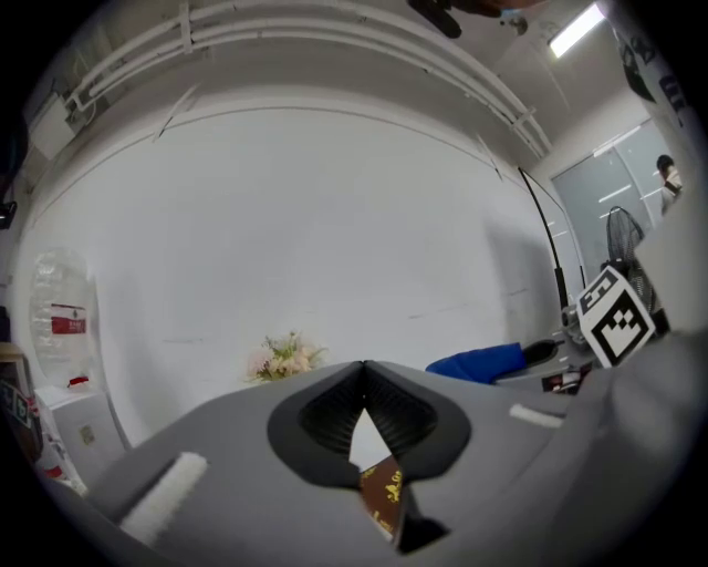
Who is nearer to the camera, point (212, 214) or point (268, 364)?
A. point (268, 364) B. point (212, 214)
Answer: A.
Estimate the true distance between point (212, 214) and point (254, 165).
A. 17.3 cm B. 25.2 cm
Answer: B.
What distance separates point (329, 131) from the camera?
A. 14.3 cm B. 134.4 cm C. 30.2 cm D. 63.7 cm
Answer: D.
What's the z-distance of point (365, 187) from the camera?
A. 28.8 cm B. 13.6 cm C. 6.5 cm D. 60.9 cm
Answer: D.
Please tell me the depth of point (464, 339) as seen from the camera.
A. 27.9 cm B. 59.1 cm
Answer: B.
